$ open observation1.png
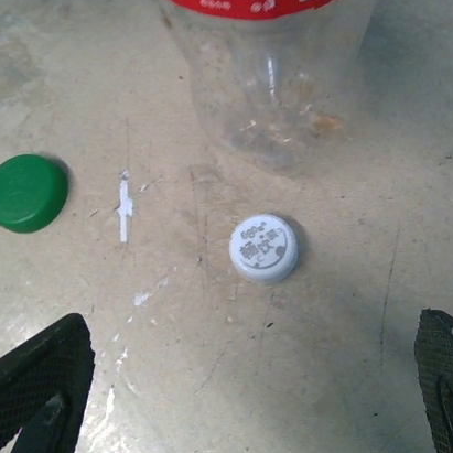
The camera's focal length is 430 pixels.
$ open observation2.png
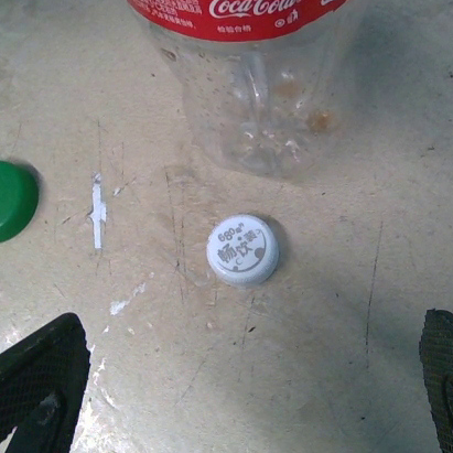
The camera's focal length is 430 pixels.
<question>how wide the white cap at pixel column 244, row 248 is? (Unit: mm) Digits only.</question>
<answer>30</answer>
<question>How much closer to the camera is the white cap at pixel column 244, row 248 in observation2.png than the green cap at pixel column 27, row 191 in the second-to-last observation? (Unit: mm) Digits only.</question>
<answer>36</answer>
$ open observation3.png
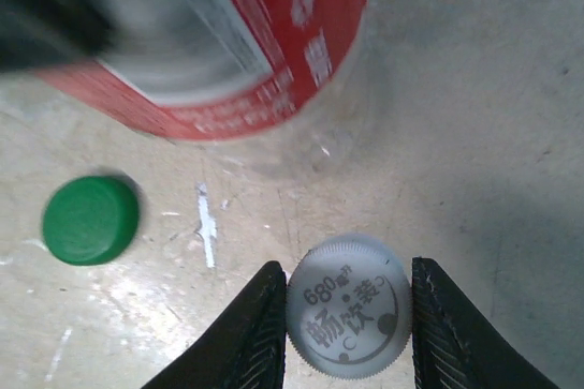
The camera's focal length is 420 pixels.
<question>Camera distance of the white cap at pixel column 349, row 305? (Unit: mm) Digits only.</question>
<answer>92</answer>
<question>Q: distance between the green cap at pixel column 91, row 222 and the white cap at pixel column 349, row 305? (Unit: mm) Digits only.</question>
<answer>146</answer>
